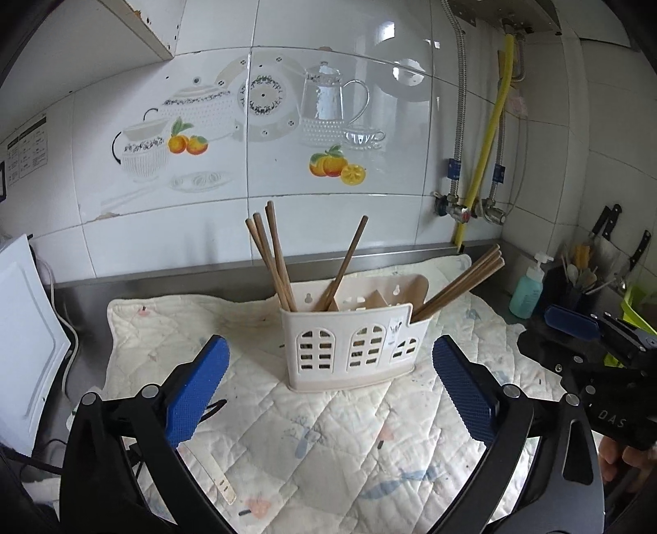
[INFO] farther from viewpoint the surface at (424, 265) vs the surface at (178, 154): The surface at (424, 265)
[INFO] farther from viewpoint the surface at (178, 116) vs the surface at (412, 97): The surface at (412, 97)
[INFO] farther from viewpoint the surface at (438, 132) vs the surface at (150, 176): The surface at (438, 132)
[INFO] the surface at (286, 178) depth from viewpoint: 38 cm
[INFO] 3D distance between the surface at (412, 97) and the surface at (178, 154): 41 cm
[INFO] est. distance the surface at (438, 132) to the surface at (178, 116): 46 cm
